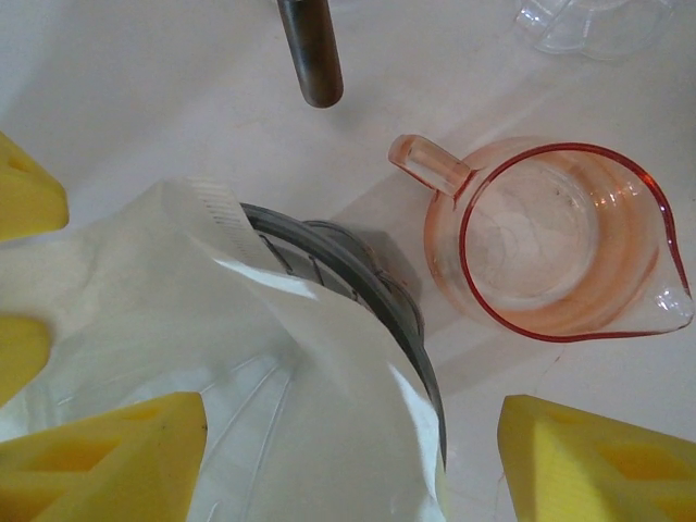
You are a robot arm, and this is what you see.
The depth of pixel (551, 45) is 22.8 centimetres.
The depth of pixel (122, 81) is 27.6 centimetres.
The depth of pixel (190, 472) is 8.7 centimetres.
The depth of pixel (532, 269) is 24.0 centimetres.
